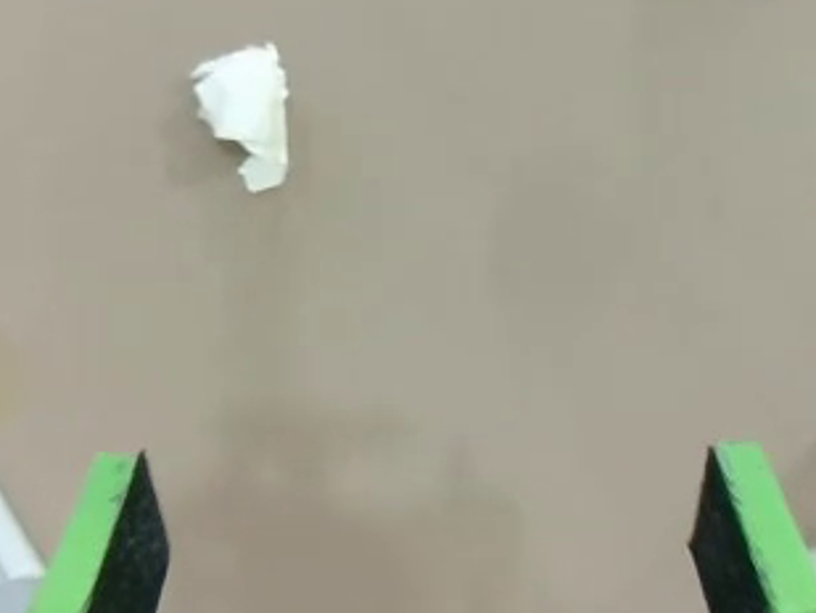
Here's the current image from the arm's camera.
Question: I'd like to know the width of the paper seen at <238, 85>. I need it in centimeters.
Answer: 4 centimeters

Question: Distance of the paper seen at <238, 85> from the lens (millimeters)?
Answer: 457 millimeters

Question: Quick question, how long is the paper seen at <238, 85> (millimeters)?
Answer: 70 millimeters

